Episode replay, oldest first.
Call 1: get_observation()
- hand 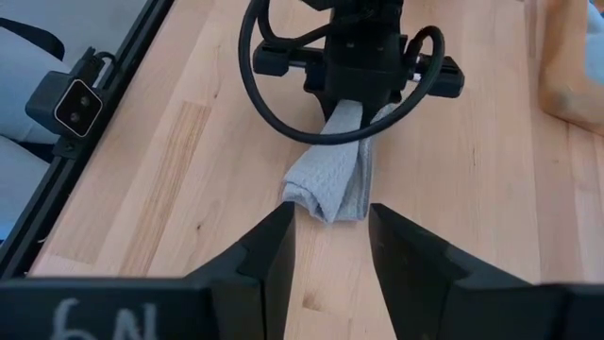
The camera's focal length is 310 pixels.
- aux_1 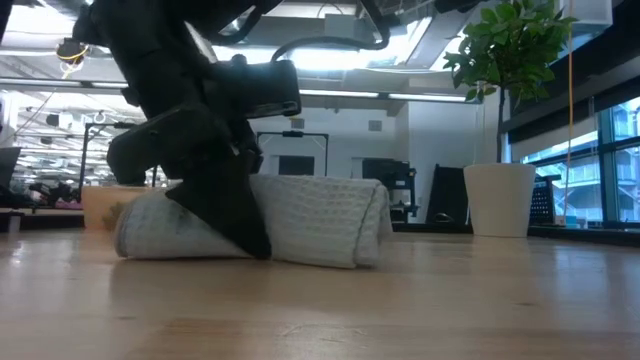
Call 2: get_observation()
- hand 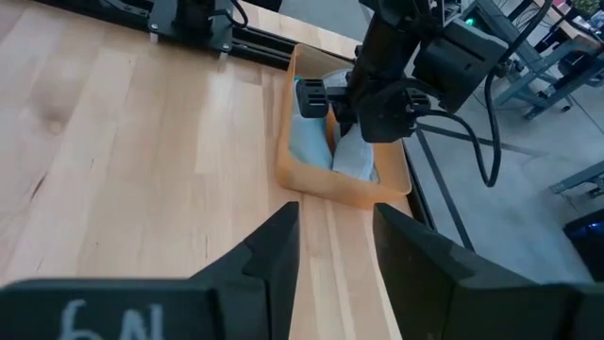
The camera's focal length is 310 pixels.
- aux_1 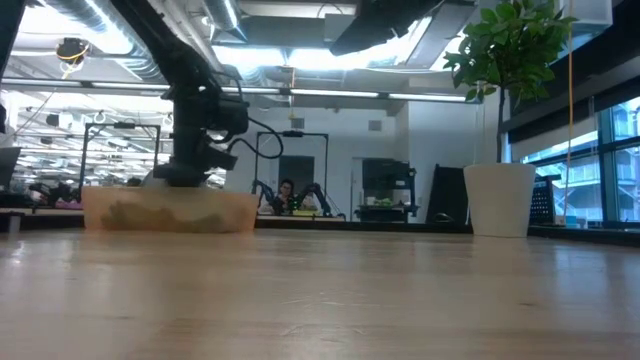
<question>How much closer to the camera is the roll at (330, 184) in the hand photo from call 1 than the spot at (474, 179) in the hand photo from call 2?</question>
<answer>194.8 centimeters</answer>
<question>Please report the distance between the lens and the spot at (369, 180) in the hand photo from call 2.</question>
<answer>41.9 centimeters</answer>
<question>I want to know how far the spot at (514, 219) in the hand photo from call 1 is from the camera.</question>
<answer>33.8 centimeters</answer>
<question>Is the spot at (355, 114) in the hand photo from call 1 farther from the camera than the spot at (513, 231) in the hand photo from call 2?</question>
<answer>no</answer>
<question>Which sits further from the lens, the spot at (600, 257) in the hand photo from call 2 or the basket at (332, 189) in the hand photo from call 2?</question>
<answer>the spot at (600, 257) in the hand photo from call 2</answer>
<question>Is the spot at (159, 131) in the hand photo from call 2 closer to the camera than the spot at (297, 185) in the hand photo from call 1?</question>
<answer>no</answer>
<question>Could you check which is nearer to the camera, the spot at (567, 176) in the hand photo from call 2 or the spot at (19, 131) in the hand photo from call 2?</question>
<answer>the spot at (19, 131) in the hand photo from call 2</answer>
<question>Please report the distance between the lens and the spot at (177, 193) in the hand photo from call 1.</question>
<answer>30.8 centimeters</answer>
